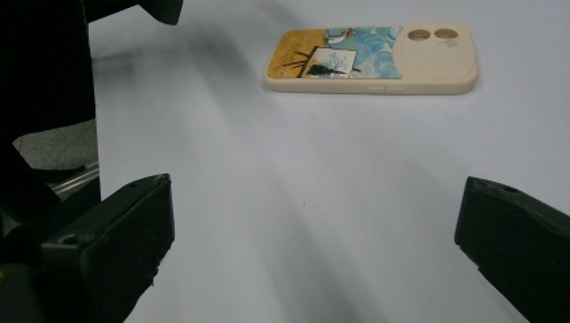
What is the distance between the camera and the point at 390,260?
0.518 feet

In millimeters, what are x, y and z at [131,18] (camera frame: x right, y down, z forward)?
(-223, -207, 421)

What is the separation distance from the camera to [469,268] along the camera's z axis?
14.8cm

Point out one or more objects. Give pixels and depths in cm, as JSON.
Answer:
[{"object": "case", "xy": [373, 59], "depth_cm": 23.9}]

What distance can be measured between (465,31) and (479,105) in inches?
2.97

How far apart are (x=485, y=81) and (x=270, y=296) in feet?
0.706

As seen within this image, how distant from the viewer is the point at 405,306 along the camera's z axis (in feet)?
0.473

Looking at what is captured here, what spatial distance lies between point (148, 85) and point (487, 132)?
0.307 m

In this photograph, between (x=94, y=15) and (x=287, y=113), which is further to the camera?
(x=94, y=15)

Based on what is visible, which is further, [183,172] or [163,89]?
[163,89]

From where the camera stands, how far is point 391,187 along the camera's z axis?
18.3 cm

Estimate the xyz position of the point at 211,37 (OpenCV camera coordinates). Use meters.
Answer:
(-0.085, -0.145, 0.339)

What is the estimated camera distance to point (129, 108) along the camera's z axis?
0.290 metres

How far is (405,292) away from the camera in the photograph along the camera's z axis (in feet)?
0.483

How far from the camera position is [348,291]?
0.153 metres

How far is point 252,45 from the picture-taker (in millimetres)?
311

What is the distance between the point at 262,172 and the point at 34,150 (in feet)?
3.927

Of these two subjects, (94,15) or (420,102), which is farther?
(94,15)
